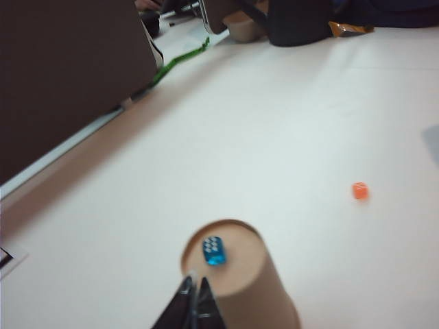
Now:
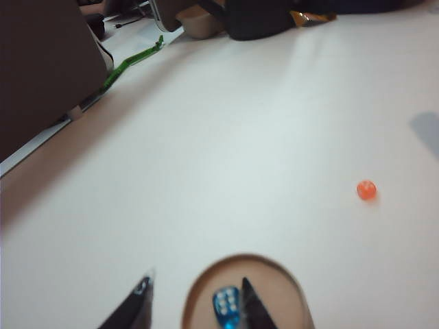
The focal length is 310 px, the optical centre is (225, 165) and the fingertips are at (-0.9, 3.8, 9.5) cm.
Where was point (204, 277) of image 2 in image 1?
[202, 231]
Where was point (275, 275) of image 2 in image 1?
[250, 235]
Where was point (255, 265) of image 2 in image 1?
[238, 228]
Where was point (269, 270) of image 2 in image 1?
[247, 231]
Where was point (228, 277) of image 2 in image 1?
[218, 233]
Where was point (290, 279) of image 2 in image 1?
[259, 238]
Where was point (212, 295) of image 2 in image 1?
[202, 240]
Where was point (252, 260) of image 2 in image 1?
[236, 225]
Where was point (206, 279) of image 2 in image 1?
[203, 232]
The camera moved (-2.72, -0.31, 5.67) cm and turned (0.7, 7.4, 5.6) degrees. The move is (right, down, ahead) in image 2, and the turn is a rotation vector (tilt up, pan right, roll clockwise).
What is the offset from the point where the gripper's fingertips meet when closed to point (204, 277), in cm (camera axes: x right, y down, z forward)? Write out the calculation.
In image 1: (202, 231)
Lens distortion: small
Without the rotation = (202, 231) rotated by (-0.7, -7.4, -5.6) degrees = (168, 240)
Disparity in y = 240 - 277 = -37 px
Pixels from centre = 240 - 165 = 75 px
Depth = (focal length * move down - pixels from centre * move ahead) / disparity = (310 * (-0.31) - 75 * 5.67) / (-37) = (-96.1 - 425.25) / (-37) = -521.35 / (-37) = 14.1 cm
Right of the camera = (x - centre x) * depth / focal length = (204 - 225) * 14.1 / 310 = -1.0 cm
Down from the camera = (y - centre y) * depth / focal length = (277 - 165) * 14.1 / 310 = 5.1 cm
Offset = (right, down, depth) - fingertips = (-1.0, 5.1, 14.1) - (-0.9, 3.8, 9.5) = (-0.1, 1.3, 4.6) cm
Between the fingers? no
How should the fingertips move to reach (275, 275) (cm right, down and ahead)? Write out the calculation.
In image 1: (250, 235)
Lens distortion: small
Without the rotation = (250, 235) rotated by (-0.7, -7.4, -5.6) degrees = (217, 238)
Disparity in x = 217 - 275 = -58 px
Pixels from centre = 217 - 225 = -8 px
Depth = (focal length * move right - pixels from centre * move ahead) / disparity = (310 * (-2.72) - (-8) * 5.67) / (-58) = (-843.2 - (-45.36)) / (-58) = -797.84 / (-58) = 13.8 cm
Right of the camera = (x - centre x) * depth / focal length = (275 - 225) * 13.8 / 310 = 2.2 cm
Down from the camera = (y - centre y) * depth / focal length = (275 - 165) * 13.8 / 310 = 4.9 cm
Offset = (right, down, depth) - fingertips = (2.2, 4.9, 13.8) - (-0.9, 3.8, 9.5) = (3.1, 1.1, 4.3) cm
Between the fingers? no
